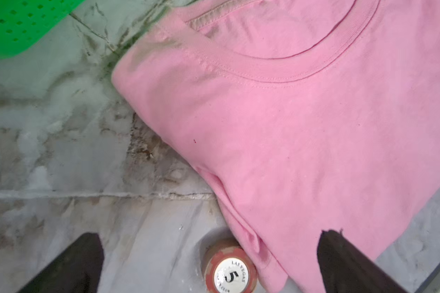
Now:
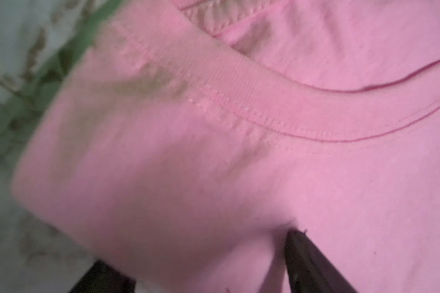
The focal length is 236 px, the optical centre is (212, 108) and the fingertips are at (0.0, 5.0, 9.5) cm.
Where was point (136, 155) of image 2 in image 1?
[159, 68]
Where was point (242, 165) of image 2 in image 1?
[203, 79]
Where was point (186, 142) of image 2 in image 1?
[180, 66]
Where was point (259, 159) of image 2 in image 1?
[211, 78]
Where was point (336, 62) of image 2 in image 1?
[249, 43]
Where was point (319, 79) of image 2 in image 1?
[242, 50]
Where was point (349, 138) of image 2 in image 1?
[259, 79]
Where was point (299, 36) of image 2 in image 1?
[231, 31]
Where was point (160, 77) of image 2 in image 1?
[171, 41]
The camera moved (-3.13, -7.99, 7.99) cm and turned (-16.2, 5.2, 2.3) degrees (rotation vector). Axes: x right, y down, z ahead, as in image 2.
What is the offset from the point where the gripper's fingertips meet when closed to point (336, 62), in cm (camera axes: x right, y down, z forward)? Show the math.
Same point in image 1: (249, 43)
Lens distortion: small
Without the rotation = (249, 43) rotated by (16.2, -5.2, -2.3) degrees = (226, -37)
Parallax in x = 226 - 336 = -110 px
Pixels from centre = 226 - 212 = 14 px
Depth = (focal length * move right - pixels from centre * move ahead) / parallax = (236 * (-3.13) - 14 * 7.99) / (-110) = (-738.68 - 111.86) / (-110) = -850.54 / (-110) = 7.7 cm
Right of the camera = (x - centre x) * depth / focal length = (336 - 212) * 7.7 / 236 = 4.0 cm
Down from the camera = (y - centre y) * depth / focal length = (62 - 108) * 7.7 / 236 = -1.5 cm
Offset = (right, down, depth) - fingertips = (4.0, -1.5, 7.7) - (0.0, 5.0, 9.5) = (4.0, -6.5, -1.8) cm
Would the fingertips close on that exact spot? no
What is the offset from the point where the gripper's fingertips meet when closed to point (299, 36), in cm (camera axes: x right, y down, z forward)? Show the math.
Same point in image 1: (231, 31)
Lens distortion: small
Without the rotation = (231, 31) rotated by (16.2, -5.2, -2.3) degrees = (206, -53)
Parallax in x = 206 - 299 = -93 px
Pixels from centre = 206 - 212 = -6 px
Depth = (focal length * move right - pixels from centre * move ahead) / parallax = (236 * (-3.13) - (-6) * 7.99) / (-93) = (-738.68 - (-47.94)) / (-93) = -690.74 / (-93) = 7.4 cm
Right of the camera: about 2.8 cm
Down from the camera: about -2.1 cm
Offset = (right, down, depth) - fingertips = (2.8, -2.1, 7.4) - (0.0, 5.0, 9.5) = (2.8, -7.1, -2.1) cm
Would the fingertips close on that exact spot? no
